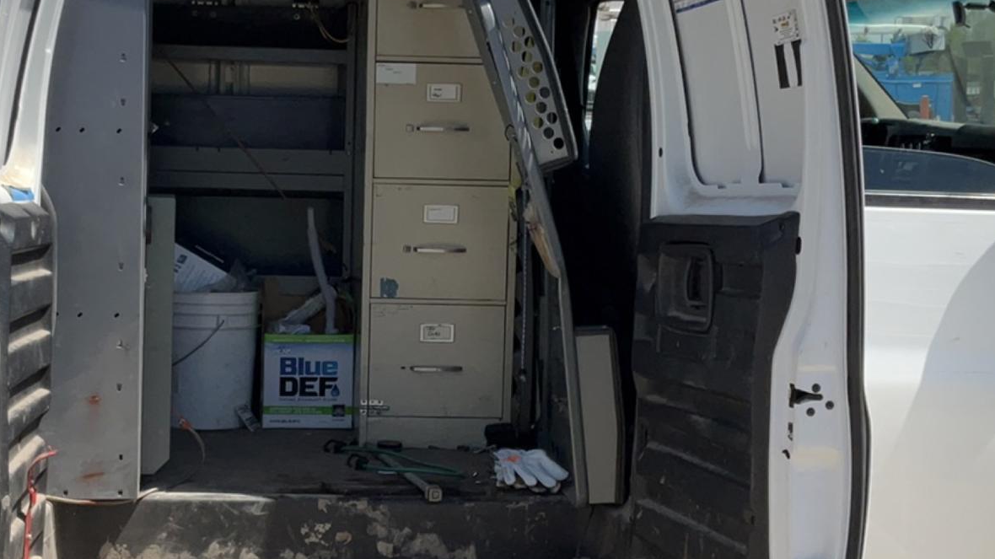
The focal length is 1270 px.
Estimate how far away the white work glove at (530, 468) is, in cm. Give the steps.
Opposite edges: (493, 470), (568, 472)
True size ≈ 24.2 cm
Size in the image = sqrt((568 - 493)^2 + (472 - 470)^2) = 75 px
Distance = focal length * true size / size in the image = 1270 * 24.2 / 75 = 409.8 cm
